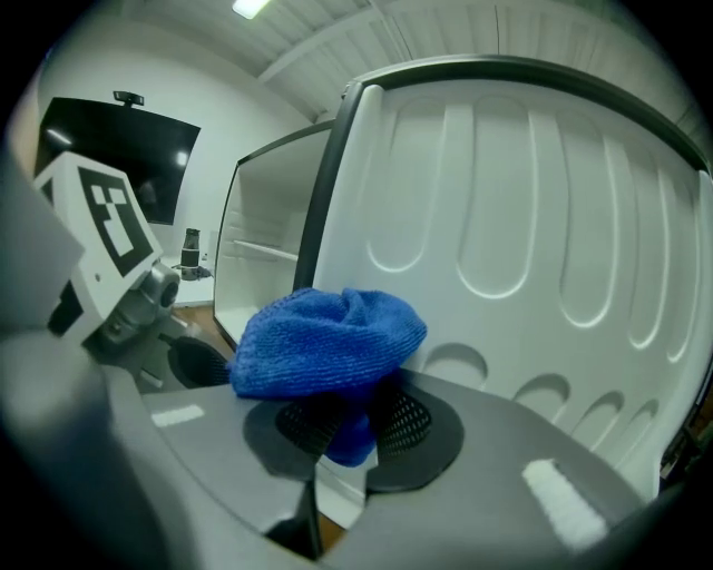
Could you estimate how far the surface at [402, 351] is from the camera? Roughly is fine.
0.08m

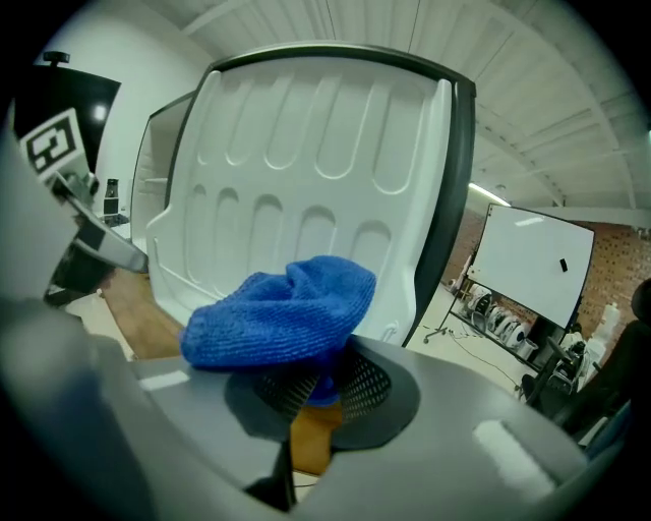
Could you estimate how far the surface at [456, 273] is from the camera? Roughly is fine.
3.15m

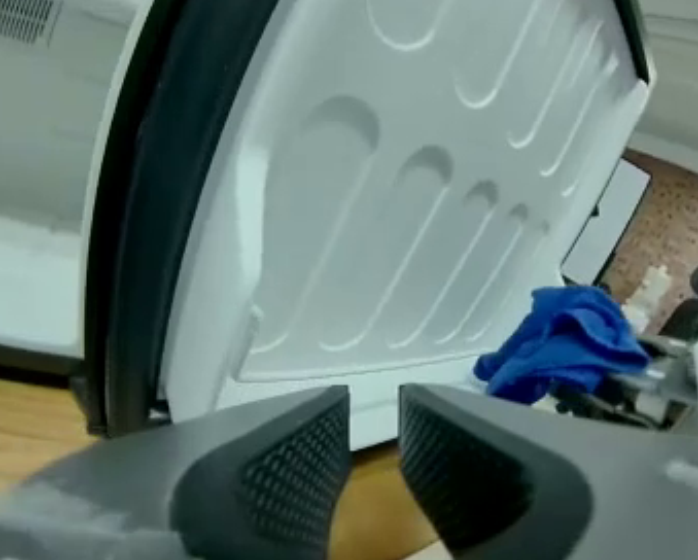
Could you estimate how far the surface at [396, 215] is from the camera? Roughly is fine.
0.17m

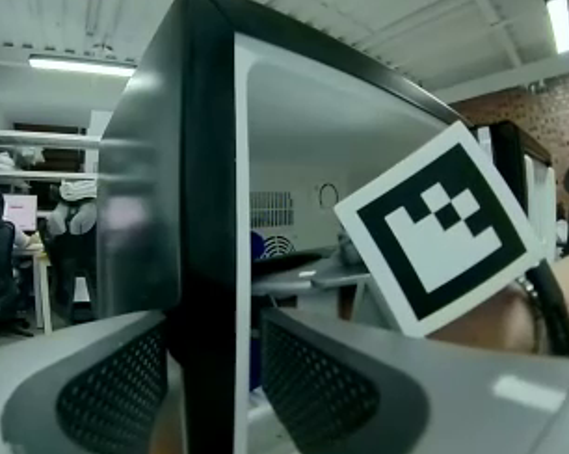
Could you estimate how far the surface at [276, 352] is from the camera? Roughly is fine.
0.11m

